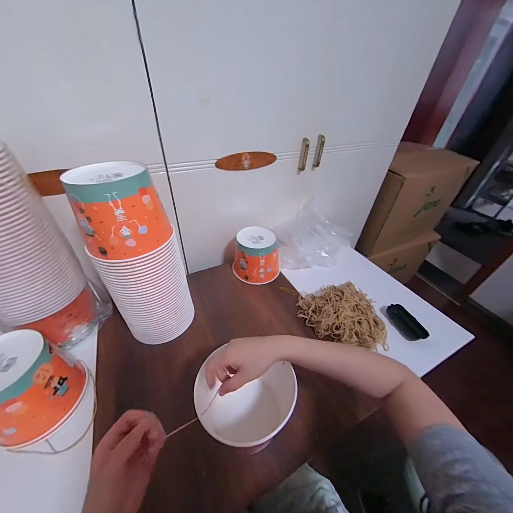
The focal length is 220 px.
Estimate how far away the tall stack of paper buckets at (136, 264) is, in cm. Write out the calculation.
Edges: (102, 162), (166, 342)
True span ≈ 40.5 cm
Apparent span = √((166 − 102)² + (342 − 162)²) = 191 px
Depth = focal length × true span / apparent span = 220 × 40.5 / 191 = 46.6 cm
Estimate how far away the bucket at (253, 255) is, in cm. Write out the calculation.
Edges: (256, 226), (256, 285)
True span ≈ 19.4 cm
Apparent span = 285 − 226 = 59 px
Depth = focal length × true span / apparent span = 220 × 19.4 / 59 = 72.3 cm
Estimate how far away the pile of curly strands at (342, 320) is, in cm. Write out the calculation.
Edges: (296, 305), (385, 325)
True span ≈ 24.6 cm
Apparent span = √((385 − 296)² + (325 − 305)²) = 91 px
Depth = focal length × true span / apparent span = 220 × 24.6 / 91 = 59.5 cm
